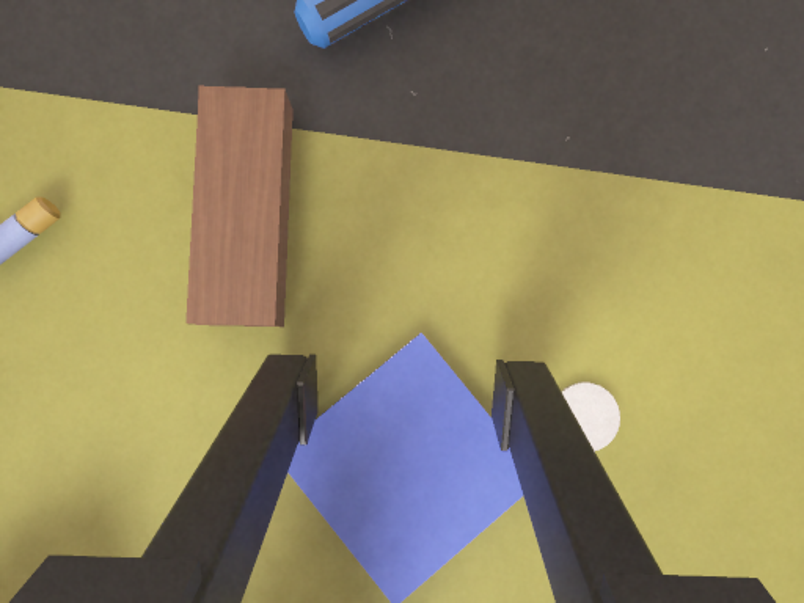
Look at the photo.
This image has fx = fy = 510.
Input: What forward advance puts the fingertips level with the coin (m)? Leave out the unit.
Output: 0.005
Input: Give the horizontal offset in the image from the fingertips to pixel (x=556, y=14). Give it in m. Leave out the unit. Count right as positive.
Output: 0.053
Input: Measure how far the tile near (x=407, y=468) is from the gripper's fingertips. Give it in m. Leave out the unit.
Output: 0.027
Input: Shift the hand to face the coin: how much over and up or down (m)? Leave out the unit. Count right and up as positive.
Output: (0.063, -0.012)
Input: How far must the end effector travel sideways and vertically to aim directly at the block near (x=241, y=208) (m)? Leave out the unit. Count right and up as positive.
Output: (-0.051, 0.054)
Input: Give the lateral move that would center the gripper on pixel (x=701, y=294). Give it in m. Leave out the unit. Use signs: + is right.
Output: 0.101
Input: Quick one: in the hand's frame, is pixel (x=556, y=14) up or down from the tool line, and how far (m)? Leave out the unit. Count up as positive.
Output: 0.115
